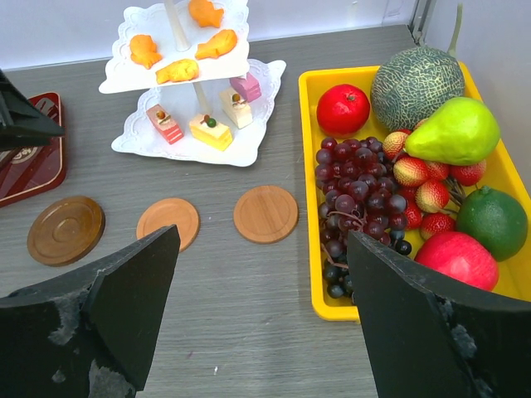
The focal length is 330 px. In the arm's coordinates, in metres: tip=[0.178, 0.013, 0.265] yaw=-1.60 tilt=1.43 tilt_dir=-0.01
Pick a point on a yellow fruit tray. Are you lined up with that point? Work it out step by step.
Yellow fruit tray: pixel (502, 177)
Going straight down, the gripper lands at: (294, 334)
Error right in the picture ≈ 0.255 m
Error up in the picture ≈ 0.161 m
Picture right, in the arm's axes = (cos(yaw), sin(yaw)) = (cos(-1.60), sin(-1.60)) = (-0.029, -1.000)
Picture up, in the arm's axes = (-sin(yaw), cos(yaw)) = (1.000, -0.029)
Move = error right × picture right + error up × picture up = 0.255 × (-0.029, -1.000) + 0.161 × (1.000, -0.029) = (0.154, -0.260) m
Target = tip + move = (0.178, 0.013) + (0.154, -0.260) = (0.332, -0.247) m
Distance to move = √(0.154² + (-0.260)²) = 0.302 m
Lined up (within 0.02 m)? 0.302 ≥ 0.02, so no
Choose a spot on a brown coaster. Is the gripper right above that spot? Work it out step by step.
Brown coaster: pixel (266, 211)
Going straight down, the gripper lands at: (294, 334)
Error right in the picture ≈ -0.032 m
Error up in the picture ≈ 0.157 m
Picture right, in the arm's axes = (cos(yaw), sin(yaw)) = (cos(-1.60), sin(-1.60)) = (-0.029, -1.000)
Picture up, in the arm's axes = (-sin(yaw), cos(yaw)) = (1.000, -0.029)
Move = error right × picture right + error up × picture up = -0.032 × (-0.029, -1.000) + 0.157 × (1.000, -0.029) = (0.158, 0.027) m
Target = tip + move = (0.178, 0.013) + (0.158, 0.027) = (0.336, 0.040) m
Distance to move = √(0.158² + 0.027²) = 0.160 m
Lined up (within 0.02 m)? 0.160 ≥ 0.02, so no
